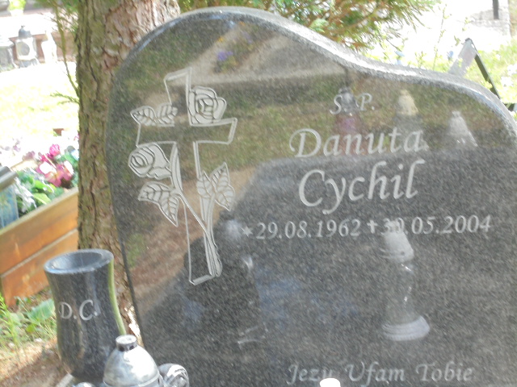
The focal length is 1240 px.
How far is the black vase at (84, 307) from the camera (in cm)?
249.7
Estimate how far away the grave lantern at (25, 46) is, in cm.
880.0
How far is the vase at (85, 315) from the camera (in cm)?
249.7
